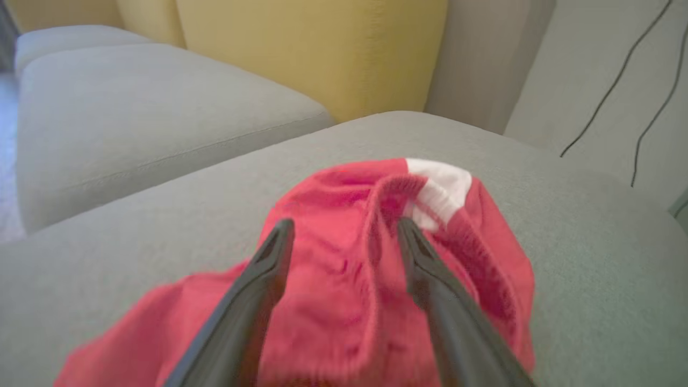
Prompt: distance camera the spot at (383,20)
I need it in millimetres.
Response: 527 millimetres

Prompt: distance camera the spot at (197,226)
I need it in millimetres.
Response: 212 millimetres

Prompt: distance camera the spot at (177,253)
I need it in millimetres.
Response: 188 millimetres

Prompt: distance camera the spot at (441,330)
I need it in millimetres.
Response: 68 millimetres

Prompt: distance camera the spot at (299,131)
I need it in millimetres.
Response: 547 millimetres

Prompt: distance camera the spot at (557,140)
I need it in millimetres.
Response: 792 millimetres

